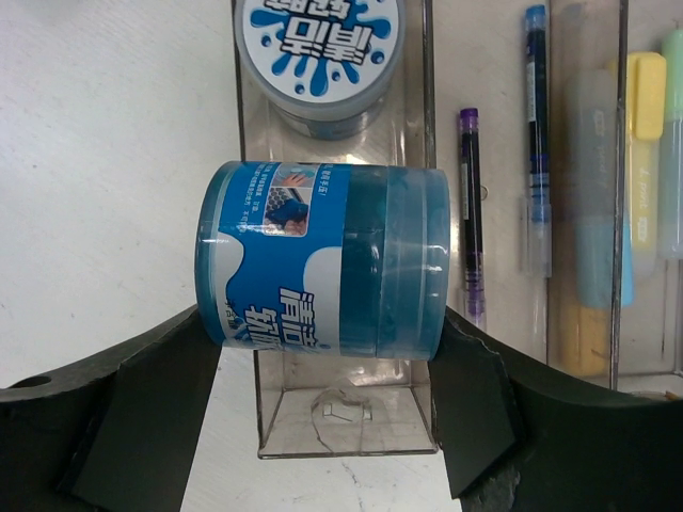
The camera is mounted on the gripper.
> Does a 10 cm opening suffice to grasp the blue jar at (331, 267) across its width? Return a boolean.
True
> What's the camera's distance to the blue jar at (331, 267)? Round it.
11 cm
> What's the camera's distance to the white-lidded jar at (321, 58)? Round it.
15 cm
